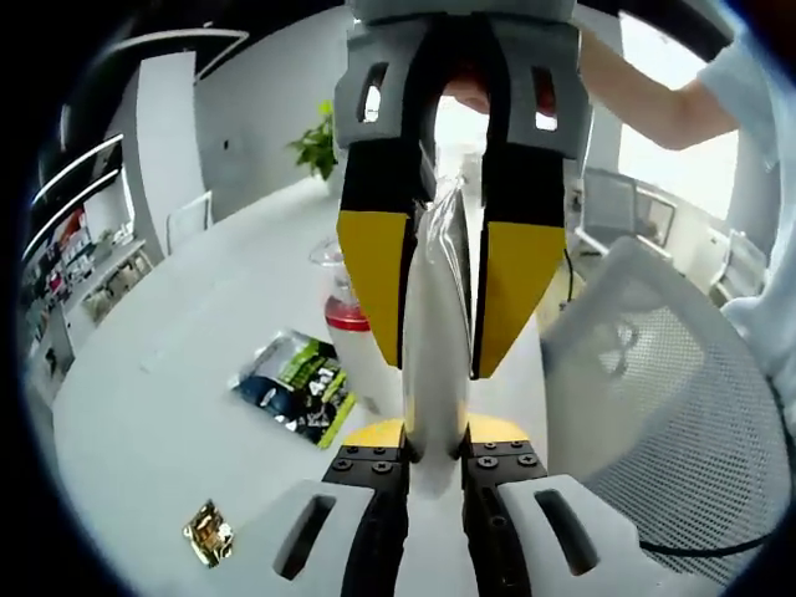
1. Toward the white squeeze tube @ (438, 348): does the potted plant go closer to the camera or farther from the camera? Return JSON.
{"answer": "closer"}
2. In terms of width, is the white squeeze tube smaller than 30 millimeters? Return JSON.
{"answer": true}
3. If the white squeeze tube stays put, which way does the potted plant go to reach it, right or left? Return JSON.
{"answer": "right"}
